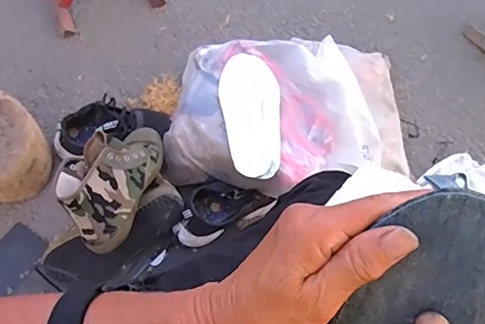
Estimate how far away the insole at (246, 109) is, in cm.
80.5
